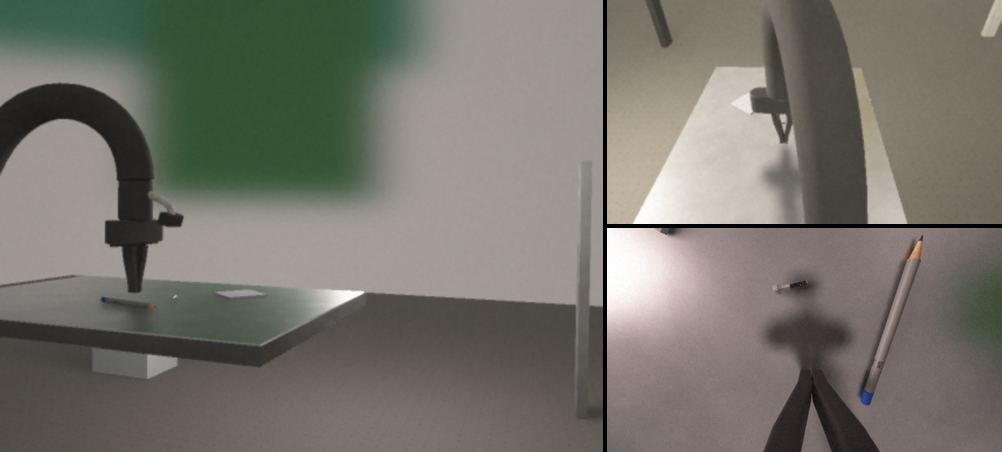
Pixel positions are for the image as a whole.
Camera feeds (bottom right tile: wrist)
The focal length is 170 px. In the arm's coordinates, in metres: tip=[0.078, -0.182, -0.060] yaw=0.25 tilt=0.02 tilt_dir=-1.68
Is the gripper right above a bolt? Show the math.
Bolt: pixel (787, 287)
Where the gripper would land: (810, 371)
Error right in the image ~ -0.021 m
Error up in the image ~ 0.076 m
Image right, in the arm's axes = (cos(yaw), sin(yaw)) = (cos(0.25), sin(0.25)) = (0.969, 0.247)
Image up, in the arm's axes = (-sin(yaw), cos(yaw)) = (-0.247, 0.969)
Move = error right * image right + error up * image up = -0.021 * (0.969, 0.247) + 0.076 * (-0.247, 0.969) = (-0.039, 0.068) m
New position = tip + move = (0.078, -0.182) + (-0.039, 0.068) = (0.039, -0.114) m
Length of the move = sqrt((-0.039)**2 + 0.068**2) = 0.078 m
Lined up (within 0.02 m)? 0.078 >= 0.02, so no
